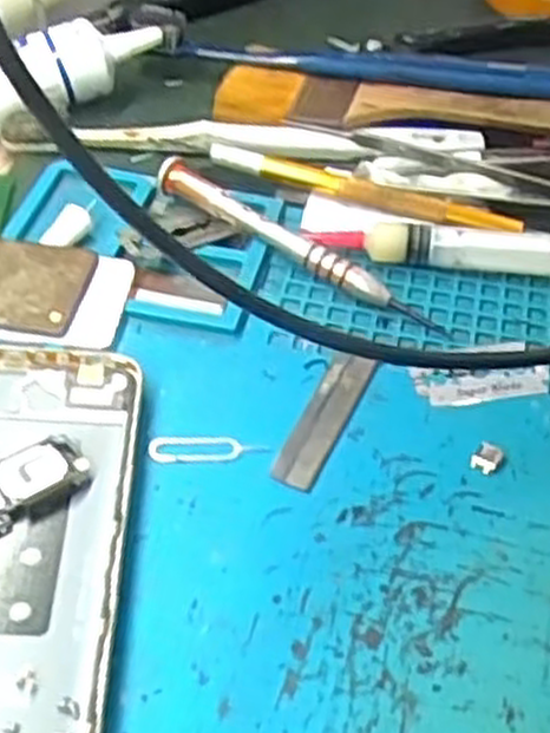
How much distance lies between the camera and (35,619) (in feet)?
0.75

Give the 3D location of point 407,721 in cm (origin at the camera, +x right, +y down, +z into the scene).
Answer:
(3.0, 8.1, 21.5)

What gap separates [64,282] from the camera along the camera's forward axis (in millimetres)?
303

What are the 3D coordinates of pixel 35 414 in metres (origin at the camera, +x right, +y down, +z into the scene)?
(-0.067, 0.014, 0.267)

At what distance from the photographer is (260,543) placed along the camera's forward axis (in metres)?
0.25

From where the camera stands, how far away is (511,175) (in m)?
0.34

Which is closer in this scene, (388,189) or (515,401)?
(515,401)

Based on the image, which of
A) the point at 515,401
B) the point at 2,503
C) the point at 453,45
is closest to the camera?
the point at 2,503

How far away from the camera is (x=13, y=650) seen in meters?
0.22

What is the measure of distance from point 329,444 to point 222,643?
6.7 centimetres

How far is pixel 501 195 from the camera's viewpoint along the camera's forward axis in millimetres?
341

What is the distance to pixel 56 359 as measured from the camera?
278mm

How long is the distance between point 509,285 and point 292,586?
135mm

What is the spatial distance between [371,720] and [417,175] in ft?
0.68

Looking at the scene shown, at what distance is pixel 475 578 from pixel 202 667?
2.84 inches

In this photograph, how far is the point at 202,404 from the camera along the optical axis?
278mm

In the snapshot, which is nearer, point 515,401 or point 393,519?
point 393,519

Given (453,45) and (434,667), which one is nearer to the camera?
(434,667)

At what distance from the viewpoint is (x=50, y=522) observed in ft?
0.81

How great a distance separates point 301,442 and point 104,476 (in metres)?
0.06

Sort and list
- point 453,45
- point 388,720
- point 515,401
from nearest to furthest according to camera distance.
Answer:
1. point 388,720
2. point 515,401
3. point 453,45

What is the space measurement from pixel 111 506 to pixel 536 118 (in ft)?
0.76

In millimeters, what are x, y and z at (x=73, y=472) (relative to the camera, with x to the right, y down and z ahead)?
(-53, 28, 251)
